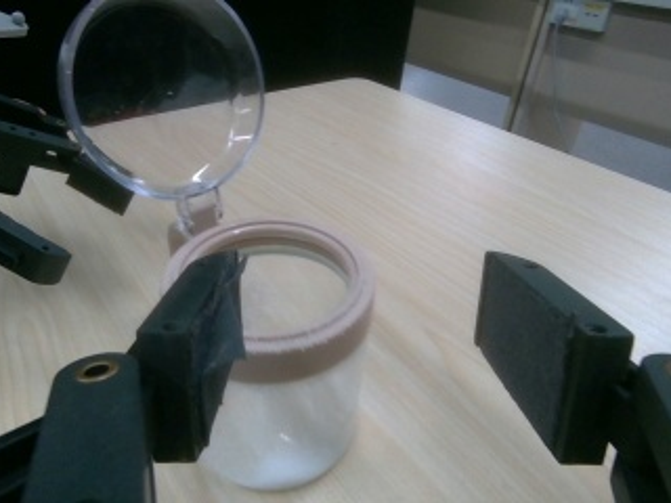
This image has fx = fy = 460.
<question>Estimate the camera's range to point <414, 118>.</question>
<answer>Maybe 57.3 cm.</answer>
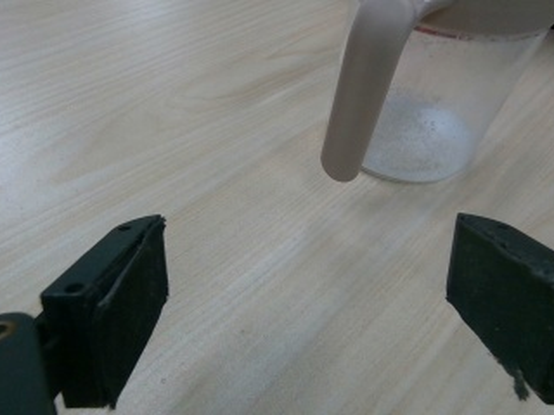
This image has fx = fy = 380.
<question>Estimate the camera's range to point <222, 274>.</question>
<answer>Maybe 14.9 cm.</answer>
